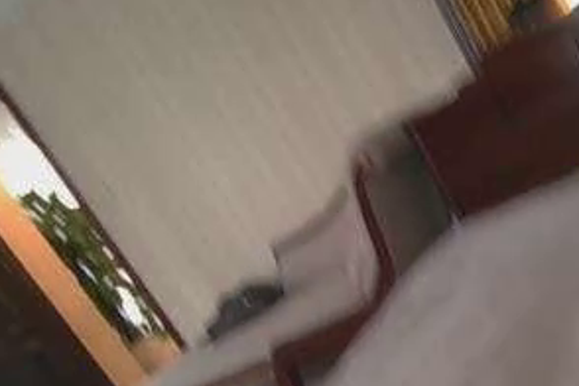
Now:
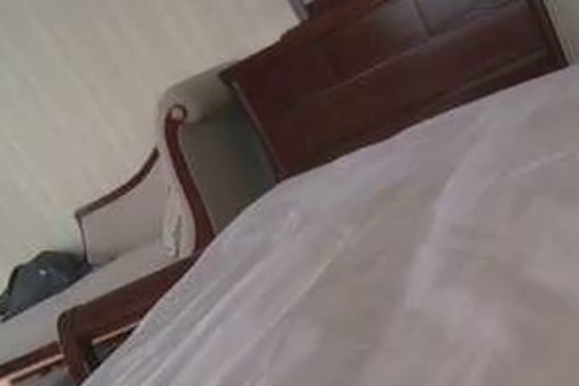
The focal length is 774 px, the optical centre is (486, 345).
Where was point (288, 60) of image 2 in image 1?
[463, 111]
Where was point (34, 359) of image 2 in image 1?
[239, 378]
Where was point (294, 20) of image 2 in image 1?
[470, 77]
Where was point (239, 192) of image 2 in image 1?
[417, 230]
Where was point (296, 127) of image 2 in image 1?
[468, 170]
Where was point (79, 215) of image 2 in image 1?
[276, 251]
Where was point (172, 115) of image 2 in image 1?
[360, 164]
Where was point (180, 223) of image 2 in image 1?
[363, 259]
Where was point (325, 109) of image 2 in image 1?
[495, 153]
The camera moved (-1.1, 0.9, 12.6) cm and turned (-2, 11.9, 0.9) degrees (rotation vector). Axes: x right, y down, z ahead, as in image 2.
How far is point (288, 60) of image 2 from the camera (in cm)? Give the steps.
In image 1: (463, 111)
Lens distortion: small
Without the rotation = (463, 111) rotated by (2, -11.9, -0.9) degrees = (293, 75)
Parallax in y = 75 - 60 = 15 px
Pixels from centre = 75 - 345 = -270 px
Depth = (focal length · move down - pixels from centre · move ahead) / parallax = (774 · 0.9 - (-270) · 12.6) / 15 = (696.6 - (-3402)) / 15 = 4098.6 / 15 = 273.2 cm
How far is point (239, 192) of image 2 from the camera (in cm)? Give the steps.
In image 1: (417, 230)
Lens distortion: small
Without the rotation = (417, 230) rotated by (2, -11.9, -0.9) degrees = (246, 199)
Parallax in x = 246 - 239 = 7 px, too small to triangulate
Depth ≈ 298.7 cm
